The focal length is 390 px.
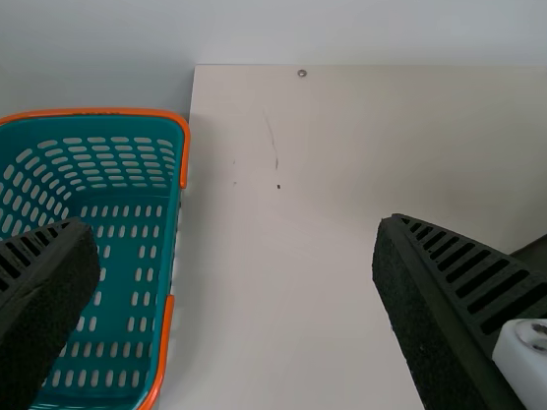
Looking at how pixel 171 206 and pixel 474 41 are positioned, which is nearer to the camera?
pixel 171 206

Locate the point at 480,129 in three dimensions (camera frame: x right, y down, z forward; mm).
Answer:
(300, -110, 557)

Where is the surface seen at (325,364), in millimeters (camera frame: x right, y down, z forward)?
(54, 167, 409)

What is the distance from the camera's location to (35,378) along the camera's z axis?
8.2 centimetres

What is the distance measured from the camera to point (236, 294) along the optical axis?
1.445ft

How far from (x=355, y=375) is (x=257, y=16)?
47.7 cm

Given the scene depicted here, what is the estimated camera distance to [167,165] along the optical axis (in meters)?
0.58

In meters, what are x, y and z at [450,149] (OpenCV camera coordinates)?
(0.247, -0.077, 0.539)

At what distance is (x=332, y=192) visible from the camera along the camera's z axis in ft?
1.65

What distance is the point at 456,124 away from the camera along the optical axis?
0.56 metres

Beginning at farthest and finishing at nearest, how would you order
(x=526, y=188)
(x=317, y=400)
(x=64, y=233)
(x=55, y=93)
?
(x=55, y=93), (x=526, y=188), (x=317, y=400), (x=64, y=233)

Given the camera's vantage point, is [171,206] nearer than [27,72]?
Yes

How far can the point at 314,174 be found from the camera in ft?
1.69

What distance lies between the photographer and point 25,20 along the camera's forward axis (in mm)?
535

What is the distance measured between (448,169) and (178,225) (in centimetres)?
36.6

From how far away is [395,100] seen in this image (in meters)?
0.58

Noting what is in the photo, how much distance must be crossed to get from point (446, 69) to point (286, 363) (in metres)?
0.51

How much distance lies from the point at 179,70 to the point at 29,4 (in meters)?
0.22

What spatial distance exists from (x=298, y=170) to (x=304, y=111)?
0.340ft

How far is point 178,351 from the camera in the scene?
1.348ft

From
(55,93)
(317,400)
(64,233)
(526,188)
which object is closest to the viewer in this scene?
(64,233)

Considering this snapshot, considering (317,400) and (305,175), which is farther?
(305,175)

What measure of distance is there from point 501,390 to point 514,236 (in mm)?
491
